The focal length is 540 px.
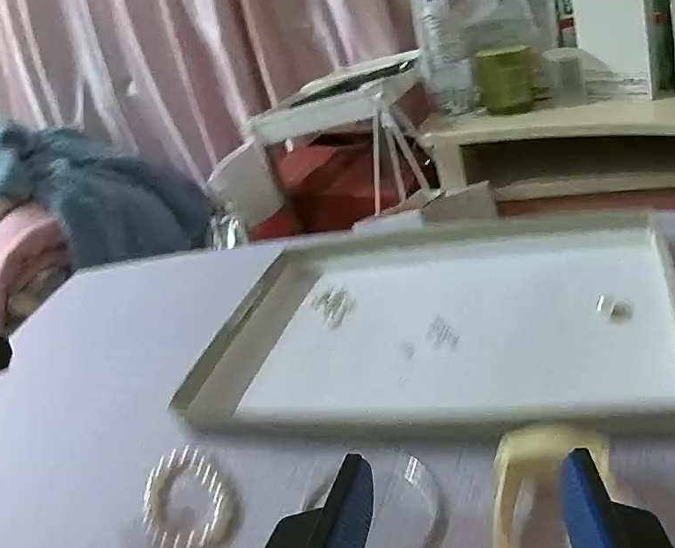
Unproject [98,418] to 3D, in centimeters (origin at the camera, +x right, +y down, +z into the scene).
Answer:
(-19.9, 10.8, 40.0)

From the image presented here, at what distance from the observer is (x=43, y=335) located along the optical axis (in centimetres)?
60.9

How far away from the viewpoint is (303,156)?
95.7 cm

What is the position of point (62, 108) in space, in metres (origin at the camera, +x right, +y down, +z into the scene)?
(-0.822, -0.483, 1.390)

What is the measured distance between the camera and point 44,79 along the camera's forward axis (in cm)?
134.1

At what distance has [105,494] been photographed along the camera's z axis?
0.32 m

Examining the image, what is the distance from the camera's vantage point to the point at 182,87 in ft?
4.00

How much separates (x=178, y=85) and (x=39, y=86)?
1.783 feet

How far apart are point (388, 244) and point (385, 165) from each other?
365 mm

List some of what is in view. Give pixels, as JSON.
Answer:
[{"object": "cream bangle", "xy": [527, 514]}]

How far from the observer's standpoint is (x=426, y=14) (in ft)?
2.60

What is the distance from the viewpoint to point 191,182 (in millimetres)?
1376

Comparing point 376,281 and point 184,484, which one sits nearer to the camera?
point 184,484

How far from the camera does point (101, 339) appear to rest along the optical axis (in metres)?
0.53

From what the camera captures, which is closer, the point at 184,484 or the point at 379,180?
the point at 184,484

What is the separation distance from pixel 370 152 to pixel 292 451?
712 millimetres

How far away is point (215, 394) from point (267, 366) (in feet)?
0.14

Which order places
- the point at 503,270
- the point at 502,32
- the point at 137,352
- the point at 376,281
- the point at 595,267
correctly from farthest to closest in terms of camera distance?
the point at 502,32
the point at 137,352
the point at 376,281
the point at 503,270
the point at 595,267
